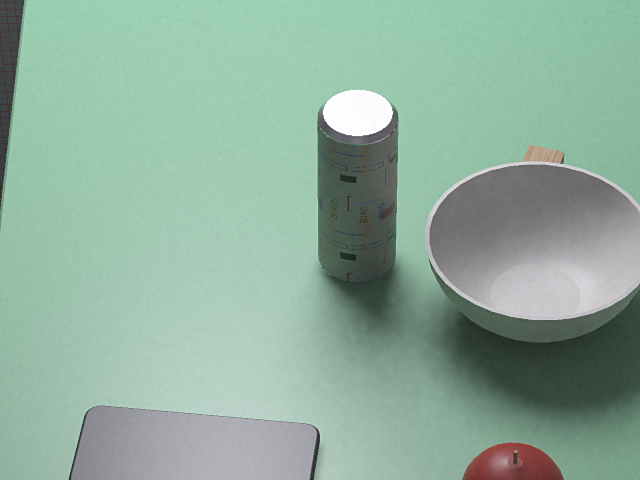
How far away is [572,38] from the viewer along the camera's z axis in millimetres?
2038

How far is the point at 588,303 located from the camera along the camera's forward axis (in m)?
1.829

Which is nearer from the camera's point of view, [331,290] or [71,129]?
[331,290]

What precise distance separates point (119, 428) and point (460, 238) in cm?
27.4

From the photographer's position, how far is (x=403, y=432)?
1.753 meters

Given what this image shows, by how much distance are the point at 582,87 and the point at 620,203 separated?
184mm

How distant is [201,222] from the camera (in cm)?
189.6

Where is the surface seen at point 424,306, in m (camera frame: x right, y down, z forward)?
(0.070, 0.045, 1.835)

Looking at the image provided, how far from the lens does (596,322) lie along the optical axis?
5.787 ft

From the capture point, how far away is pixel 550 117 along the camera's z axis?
1974 mm

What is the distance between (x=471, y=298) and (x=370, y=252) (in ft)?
0.321

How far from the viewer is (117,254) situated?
73.74 inches

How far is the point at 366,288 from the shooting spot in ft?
6.062

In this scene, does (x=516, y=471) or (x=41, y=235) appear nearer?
(x=516, y=471)

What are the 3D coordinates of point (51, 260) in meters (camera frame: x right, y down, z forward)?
(-0.184, 0.014, 1.869)

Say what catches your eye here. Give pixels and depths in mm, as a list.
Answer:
- can [357, 185]: 1784 mm

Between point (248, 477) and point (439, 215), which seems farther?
point (439, 215)

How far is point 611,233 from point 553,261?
0.045 meters
